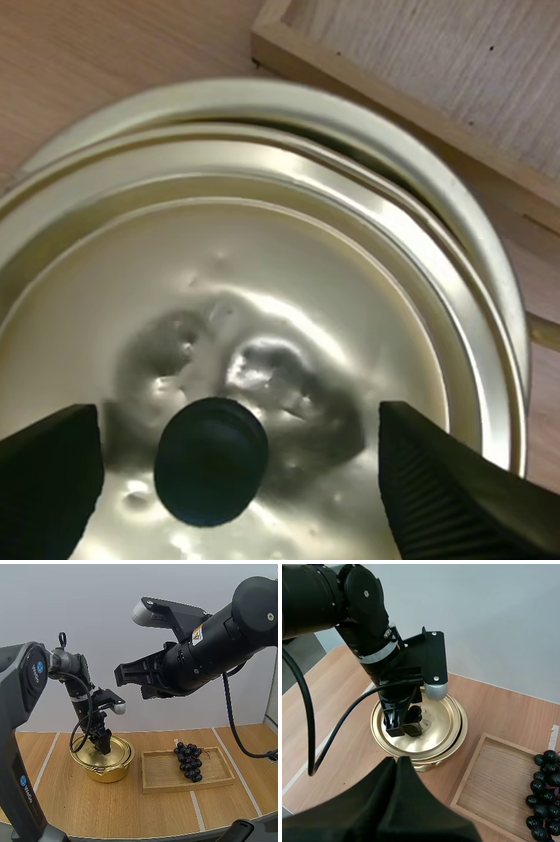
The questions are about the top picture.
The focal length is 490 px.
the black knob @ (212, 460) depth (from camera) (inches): 5
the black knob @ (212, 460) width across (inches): 1
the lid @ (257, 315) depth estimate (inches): 5
